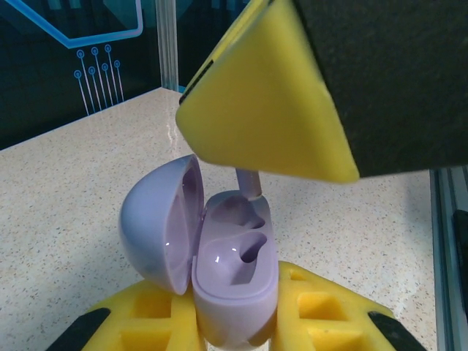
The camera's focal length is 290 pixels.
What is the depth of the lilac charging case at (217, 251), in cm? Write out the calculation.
Actual span: about 4.3 cm
Endpoints: (143, 178), (275, 308)
Apparent span = sqrt((275 - 143)^2 + (308 - 178)^2) = 185 px
Distance from the camera = focal length * actual span / apparent span = 290 * 4.3 / 185 = 6.7 cm
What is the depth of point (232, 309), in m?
0.057
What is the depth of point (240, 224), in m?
0.081
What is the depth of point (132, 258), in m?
0.060
